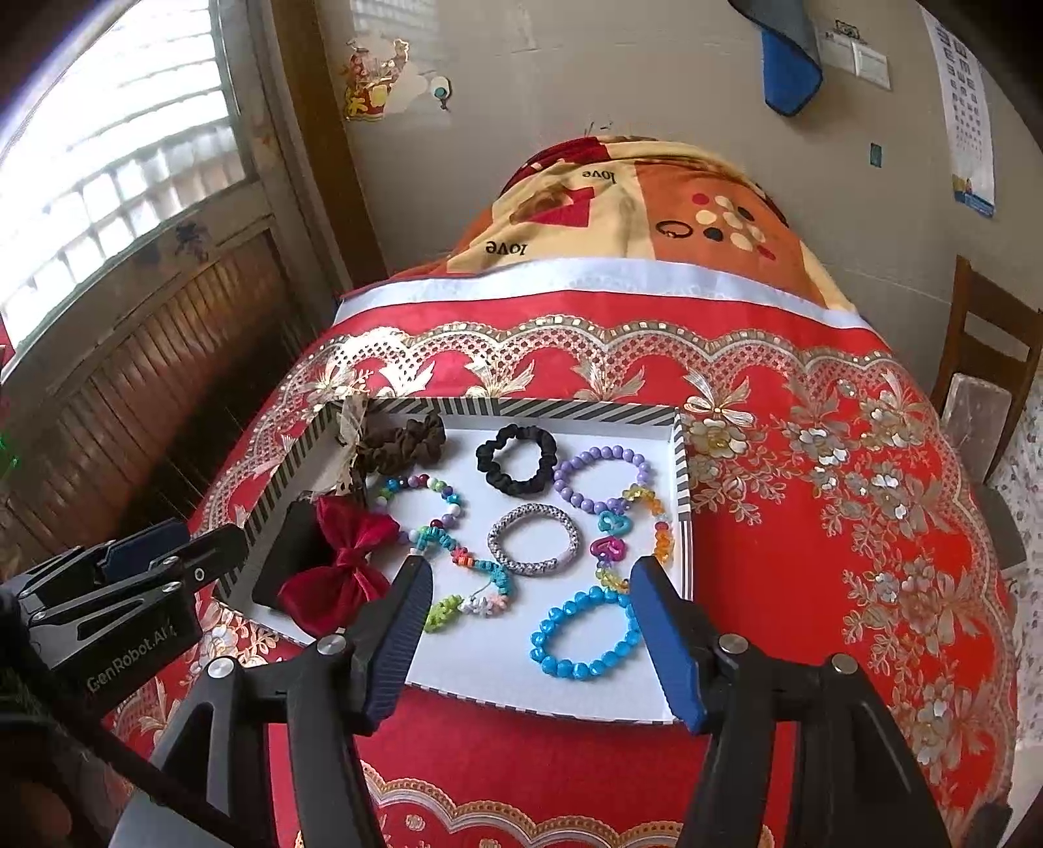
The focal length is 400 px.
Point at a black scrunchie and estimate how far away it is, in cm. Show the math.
Location: (501, 481)
Edge pixels: (478, 460), (557, 460)
Size in the image = 557 - 478 = 79 px
Physical size: about 6.1 cm
Distance = focal length * physical size / size in the image = 400 * 6.1 / 79 = 30.9 cm
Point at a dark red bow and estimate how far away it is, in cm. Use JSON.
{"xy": [324, 599], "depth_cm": 23.0}
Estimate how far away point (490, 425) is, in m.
0.347
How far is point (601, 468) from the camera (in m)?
0.306
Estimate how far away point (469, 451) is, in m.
0.338
